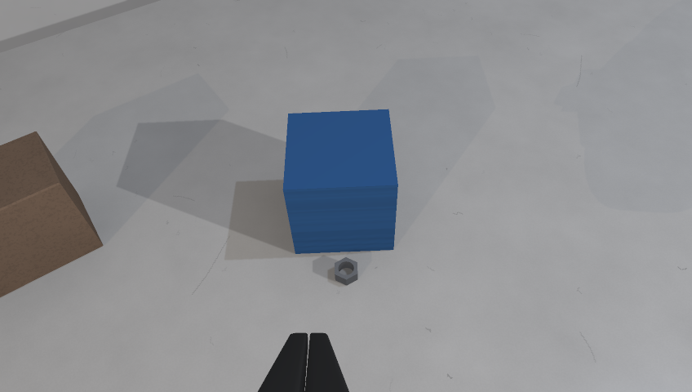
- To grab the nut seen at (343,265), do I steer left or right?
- Right
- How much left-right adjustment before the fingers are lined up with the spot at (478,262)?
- 8.9 cm right
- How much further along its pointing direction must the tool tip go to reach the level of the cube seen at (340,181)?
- Approx. 12.2 cm
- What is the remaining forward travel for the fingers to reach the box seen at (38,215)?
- Approx. 12.6 cm
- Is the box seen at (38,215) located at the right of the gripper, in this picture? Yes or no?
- No
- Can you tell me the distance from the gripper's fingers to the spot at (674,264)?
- Approx. 24.2 cm
